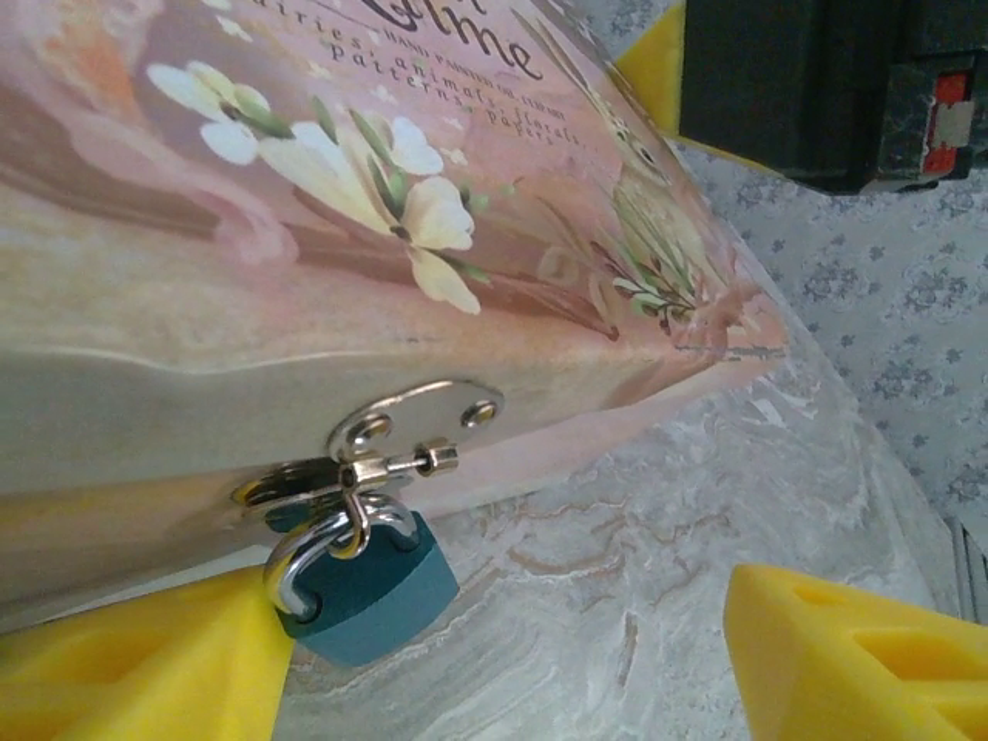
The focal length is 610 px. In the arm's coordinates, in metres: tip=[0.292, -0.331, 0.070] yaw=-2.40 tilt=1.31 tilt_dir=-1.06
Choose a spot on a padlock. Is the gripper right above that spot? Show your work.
Padlock: at (358, 609)
Spot straight below the gripper: (343, 682)
Offset right in the image ≈ -0.022 m, after correcting for the viewing angle (in raw pixels, the point is right of the landing spot)
Offset up in the image ≈ -0.007 m, after correcting for the viewing angle (in raw pixels, the point is above the landing spot)
Image right, in the arm's axes = (cos(yaw), sin(yaw)) = (cos(-2.40), sin(-2.40)) = (-0.737, -0.675)
Image up, in the arm's axes = (-sin(yaw), cos(yaw)) = (0.675, -0.737)
Move = offset right × image right + offset up × image up = -0.022 × (-0.737, -0.675) + (-0.007) × (0.675, -0.737) = (0.011, 0.020) m
Target = tip + move = (0.292, -0.331) + (0.011, 0.020) = (0.303, -0.311) m
Distance to move = √(0.011² + 0.020²) = 0.023 m
Lined up (within 0.02 m)? 0.023 ≥ 0.02, so no
